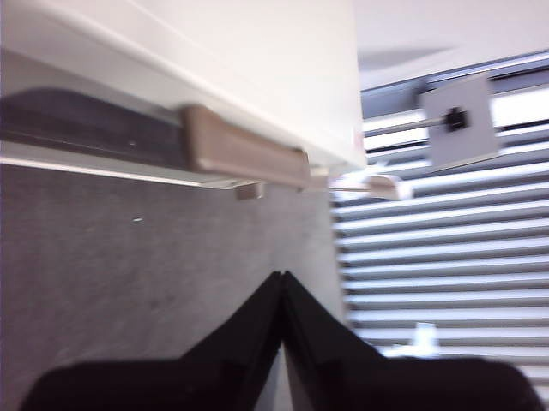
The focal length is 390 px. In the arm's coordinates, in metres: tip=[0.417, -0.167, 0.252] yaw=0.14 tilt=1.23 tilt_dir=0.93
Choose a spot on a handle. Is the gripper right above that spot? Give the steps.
Handle: at (244, 156)
Spot straight below the gripper: left of the image
Gap right in the image ≈ 0.032 m
Gap up in the image ≈ 0.076 m
Image right, in the arm's axes = (cos(yaw), sin(yaw)) = (cos(0.14), sin(0.14)) = (0.990, 0.140)
Image up, in the arm's axes = (-sin(yaw), cos(yaw)) = (-0.140, 0.990)
Move = gap right · image right + gap up · image up = 0.032 · (0.990, 0.140) + 0.076 · (-0.140, 0.990) = (0.021, 0.080) m
Target = tip + move = (0.417, -0.167) + (0.021, 0.080) = (0.438, -0.087) m
Distance to move = √(0.021² + 0.080²) = 0.083 m
Lined up (within 0.02 m)? 0.083 ≥ 0.02, so no
